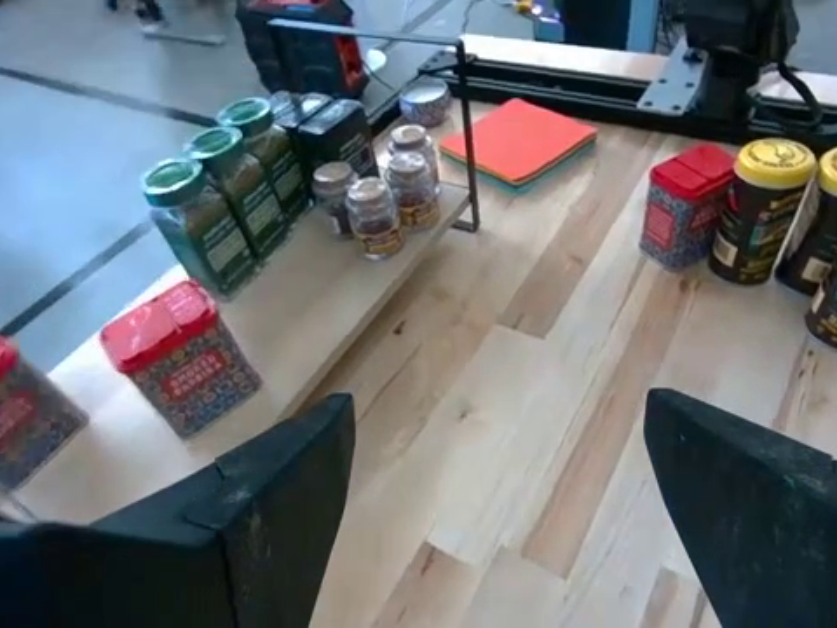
<question>Can the hand, opened 100mm, get around the red boxy tin at (168, 342)? (yes/no)</question>
<answer>yes</answer>
<question>Tell me the actual length of the red boxy tin at (168, 342).</question>
<answer>approx. 89mm</answer>
<question>How far into the scene is the red boxy tin at (168, 342), counting from the camera?</question>
<answer>approx. 328mm</answer>
